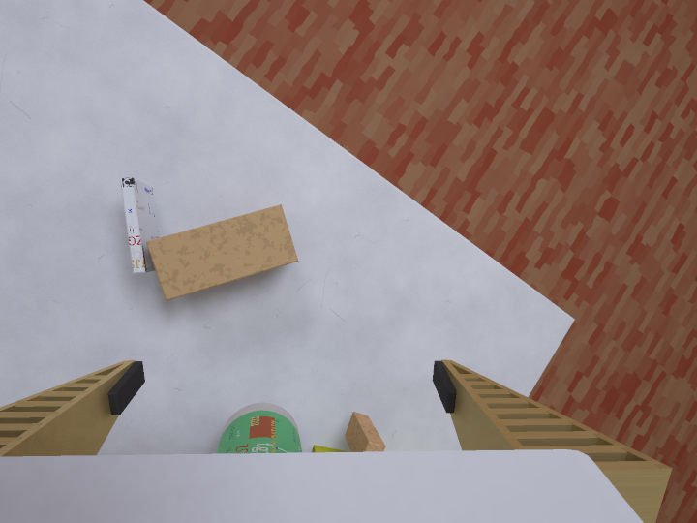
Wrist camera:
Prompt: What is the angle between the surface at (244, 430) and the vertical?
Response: 0°.

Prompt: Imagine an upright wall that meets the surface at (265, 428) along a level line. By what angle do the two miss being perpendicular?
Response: 90°.

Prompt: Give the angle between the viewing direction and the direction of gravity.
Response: 11°.

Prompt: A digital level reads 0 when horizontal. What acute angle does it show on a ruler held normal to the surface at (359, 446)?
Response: 0°.

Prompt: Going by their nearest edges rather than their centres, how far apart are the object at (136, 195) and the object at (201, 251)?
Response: 0.5 cm.

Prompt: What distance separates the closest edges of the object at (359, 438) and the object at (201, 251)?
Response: 12.8 cm.

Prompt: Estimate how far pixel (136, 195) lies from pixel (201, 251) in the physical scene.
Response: 5.4 cm.

